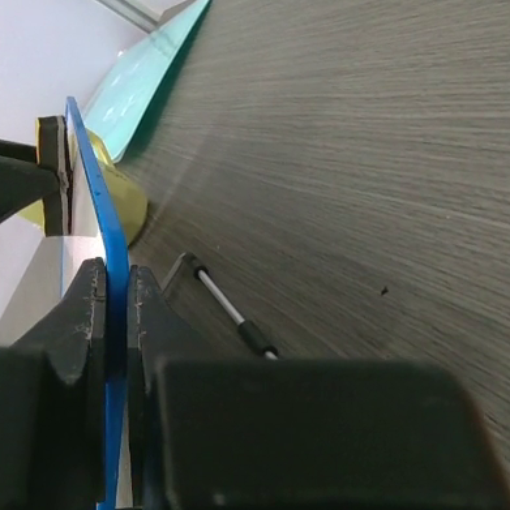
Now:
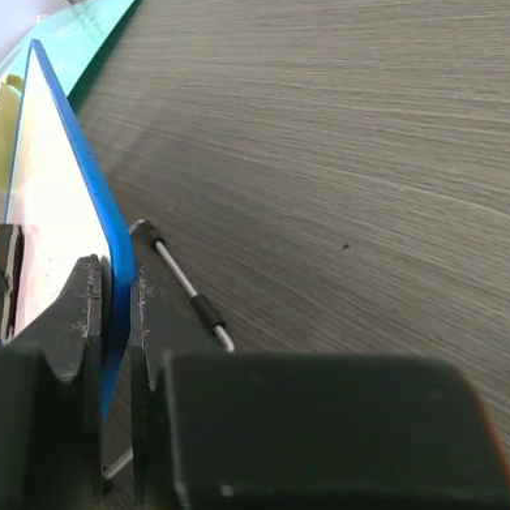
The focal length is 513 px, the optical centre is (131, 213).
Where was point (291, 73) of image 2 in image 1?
[334, 82]
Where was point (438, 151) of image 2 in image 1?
[492, 164]
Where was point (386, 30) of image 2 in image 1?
[434, 16]
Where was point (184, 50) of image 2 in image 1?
[237, 69]
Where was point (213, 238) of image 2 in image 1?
[254, 280]
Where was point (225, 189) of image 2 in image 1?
[267, 224]
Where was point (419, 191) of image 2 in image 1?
[468, 217]
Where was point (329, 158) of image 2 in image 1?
[370, 181]
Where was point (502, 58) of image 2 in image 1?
out of view
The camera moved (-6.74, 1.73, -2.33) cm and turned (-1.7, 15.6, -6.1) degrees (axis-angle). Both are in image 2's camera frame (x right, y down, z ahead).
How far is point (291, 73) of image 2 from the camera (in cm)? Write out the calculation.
Match in image 1: (334, 82)
Lens distortion: small
Without the rotation = (334, 82) rotated by (1.7, -15.6, 6.1) degrees = (198, 89)
Shift in x = 198 - 291 = -93 px
Pixels from centre = 198 - 131 = 67 px
Depth = (focal length * move right - pixels from centre * move ahead) / shift = (513 * (-6.74) - 67 * (-2.33)) / (-93) = (-3457.62 - (-156.11)) / (-93) = -3301.51 / (-93) = 35.5 cm
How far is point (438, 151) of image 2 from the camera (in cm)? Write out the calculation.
Match in image 1: (492, 164)
Lens distortion: too large to triangulate
Depth by eye ≈ 24.9 cm
